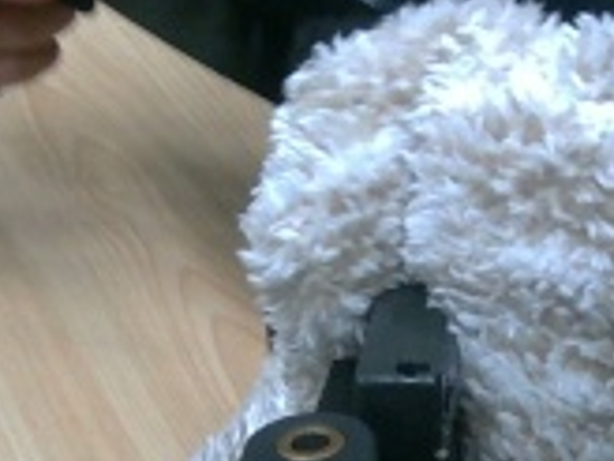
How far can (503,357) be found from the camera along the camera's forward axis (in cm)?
8.3

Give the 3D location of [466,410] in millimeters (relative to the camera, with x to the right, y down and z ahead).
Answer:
(17, 19, 83)

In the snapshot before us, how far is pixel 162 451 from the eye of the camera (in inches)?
10.84

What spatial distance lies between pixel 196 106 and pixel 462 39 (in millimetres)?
319

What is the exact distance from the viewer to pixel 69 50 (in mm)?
449

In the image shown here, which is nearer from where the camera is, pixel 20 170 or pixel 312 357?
pixel 312 357

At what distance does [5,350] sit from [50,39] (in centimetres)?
10.9

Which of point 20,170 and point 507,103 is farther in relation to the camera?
point 20,170

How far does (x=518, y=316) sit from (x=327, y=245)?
25mm

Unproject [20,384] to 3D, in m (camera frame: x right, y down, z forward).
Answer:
(-0.095, 0.053, 0.298)

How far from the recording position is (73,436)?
0.922 ft

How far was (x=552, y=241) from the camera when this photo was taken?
0.085m

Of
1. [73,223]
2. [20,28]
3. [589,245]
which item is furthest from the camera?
[73,223]

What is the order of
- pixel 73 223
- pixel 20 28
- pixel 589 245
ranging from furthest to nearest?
pixel 73 223 > pixel 20 28 > pixel 589 245

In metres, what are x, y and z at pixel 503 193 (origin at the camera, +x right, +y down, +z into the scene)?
(0.022, -0.004, 0.087)

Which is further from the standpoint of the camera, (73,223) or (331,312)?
(73,223)

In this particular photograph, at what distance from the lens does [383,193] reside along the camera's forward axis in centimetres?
9.6

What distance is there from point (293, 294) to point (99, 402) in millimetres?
209

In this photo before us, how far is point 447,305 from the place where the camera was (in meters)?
0.088

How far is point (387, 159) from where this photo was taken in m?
0.096

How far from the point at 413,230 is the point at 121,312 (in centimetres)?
24.4

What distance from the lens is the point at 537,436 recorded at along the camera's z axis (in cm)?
8.0
